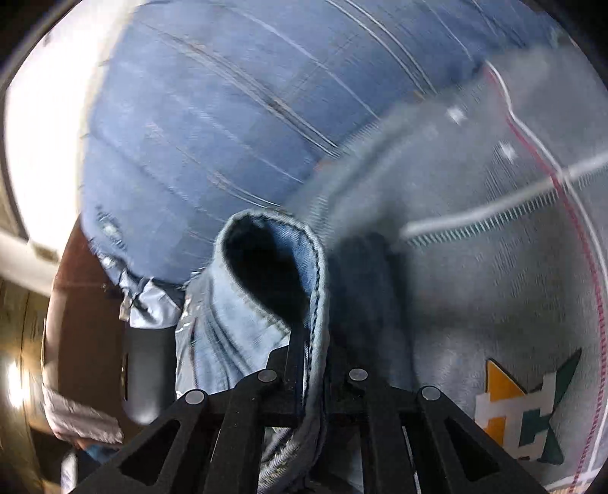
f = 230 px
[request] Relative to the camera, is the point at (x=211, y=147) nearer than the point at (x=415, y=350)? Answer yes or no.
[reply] no
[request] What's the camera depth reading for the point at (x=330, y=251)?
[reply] 0.208 metres
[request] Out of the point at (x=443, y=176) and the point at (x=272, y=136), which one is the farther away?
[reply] the point at (x=272, y=136)
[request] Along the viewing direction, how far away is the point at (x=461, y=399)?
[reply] 0.097 metres
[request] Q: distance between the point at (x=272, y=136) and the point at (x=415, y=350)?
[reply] 0.285 metres
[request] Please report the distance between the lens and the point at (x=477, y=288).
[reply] 0.108 metres
